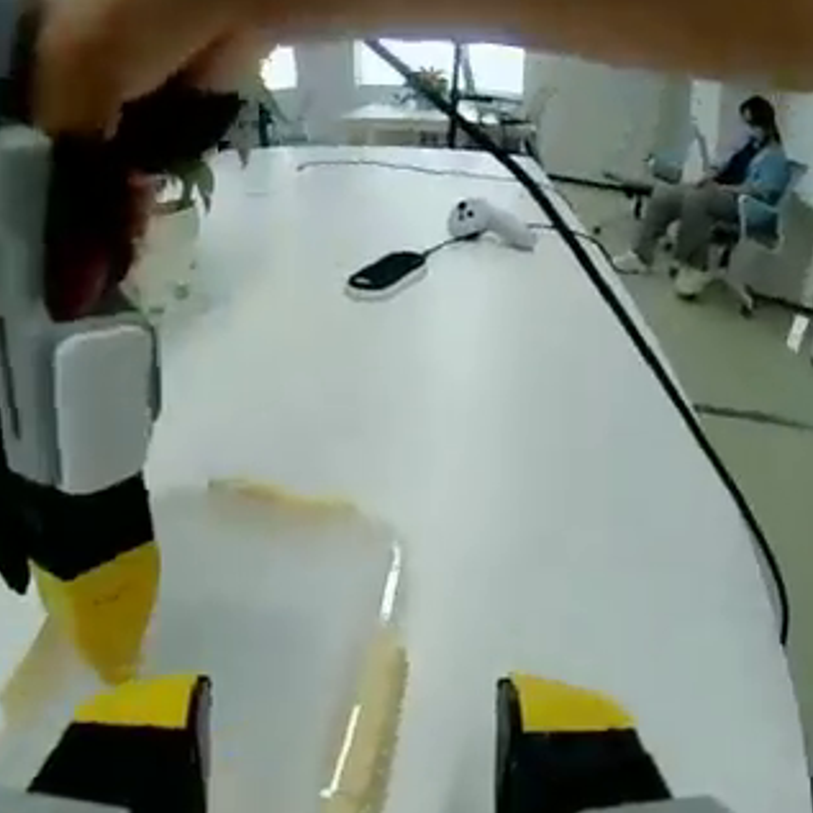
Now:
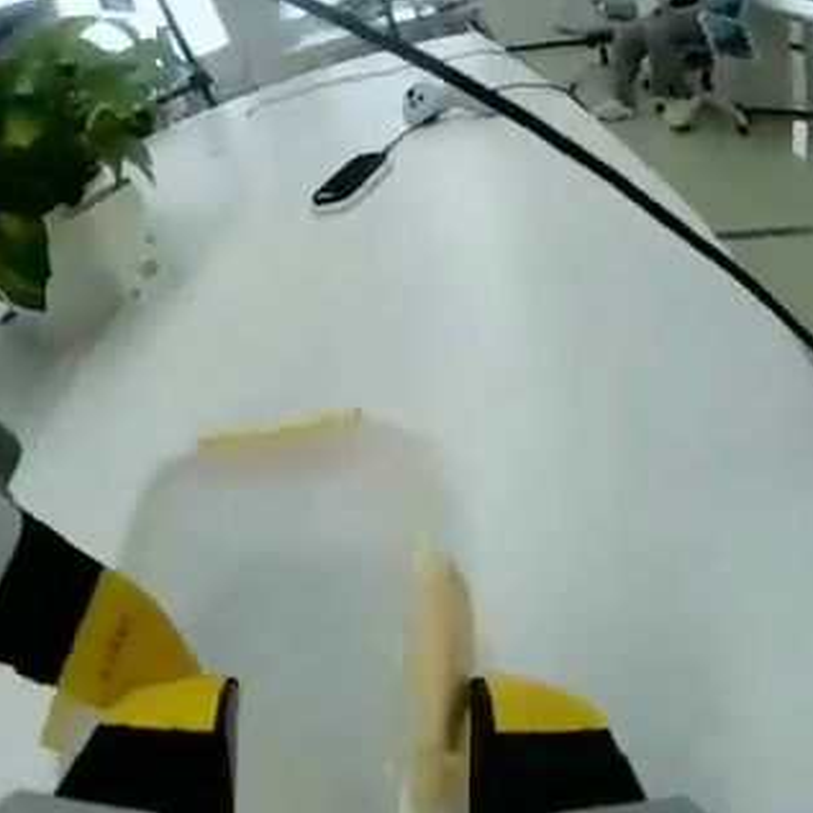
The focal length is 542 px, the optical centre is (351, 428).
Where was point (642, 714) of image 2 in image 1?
hidden
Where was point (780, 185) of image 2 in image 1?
[766, 372]
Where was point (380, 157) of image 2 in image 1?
[419, 260]
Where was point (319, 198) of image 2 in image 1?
[354, 282]
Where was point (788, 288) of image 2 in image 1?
[746, 471]
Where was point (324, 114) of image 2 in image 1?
[375, 197]
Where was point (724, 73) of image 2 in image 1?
[744, 255]
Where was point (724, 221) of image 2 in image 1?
[703, 395]
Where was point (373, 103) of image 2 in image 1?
[422, 203]
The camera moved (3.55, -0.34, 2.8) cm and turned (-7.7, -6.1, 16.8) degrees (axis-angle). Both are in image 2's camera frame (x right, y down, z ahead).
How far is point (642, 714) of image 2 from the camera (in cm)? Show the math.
Match in image 1: hidden, so can't triangulate
Depth ≈ 14.5 cm
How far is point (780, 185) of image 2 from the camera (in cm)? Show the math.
Match in image 1: (766, 372)
Lens distortion: too large to triangulate
Depth ≈ 157.9 cm
